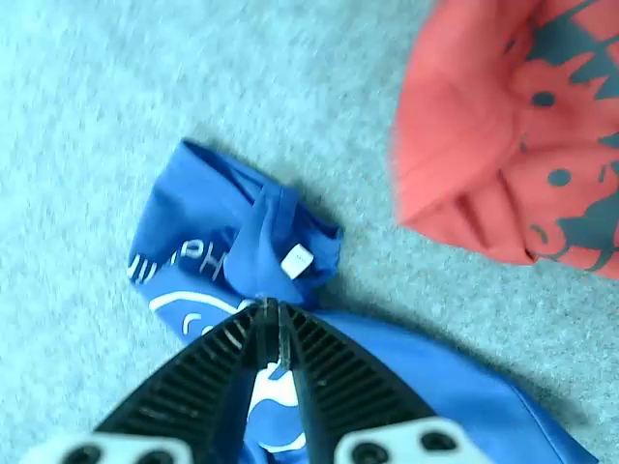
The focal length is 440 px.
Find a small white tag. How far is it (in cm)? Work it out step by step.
Location: (297, 262)
Edge pixels: (285, 272), (307, 250)
Apparent size = √((307 - 285)² + (272 - 250)²) = 31 px
Actual size ≈ 1.7 cm
Depth = focal length × actual size / apparent size = 440 × 1.7 / 31 = 24.1 cm
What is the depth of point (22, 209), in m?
0.364
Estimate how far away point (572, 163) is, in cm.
21.1
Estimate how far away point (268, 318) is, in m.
0.122
